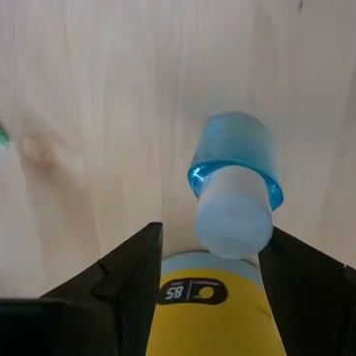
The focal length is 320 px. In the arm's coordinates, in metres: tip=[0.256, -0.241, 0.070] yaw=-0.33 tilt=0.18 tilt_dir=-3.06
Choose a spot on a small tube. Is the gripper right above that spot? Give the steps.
Small tube: pixel (232, 209)
Going straight down, the gripper lands at: (209, 237)
Offset right in the picture ≈ 0.006 m
Offset up in the picture ≈ 0.018 m
Picture right, in the arm's axes = (cos(yaw), sin(yaw)) = (cos(-0.33), sin(-0.33)) = (0.946, -0.324)
Picture up, in the arm's axes = (-sin(yaw), cos(yaw)) = (0.324, 0.946)
Move = offset right × picture right + offset up × picture up = 0.006 × (0.946, -0.324) + 0.018 × (0.324, 0.946) = (0.012, 0.015) m
New position = tip + move = (0.256, -0.241) + (0.012, 0.015) = (0.268, -0.226) m
Length of the move = √(0.012² + 0.015²) = 0.019 m
Lined up (within 0.02 m)? 0.019 < 0.02, so yes
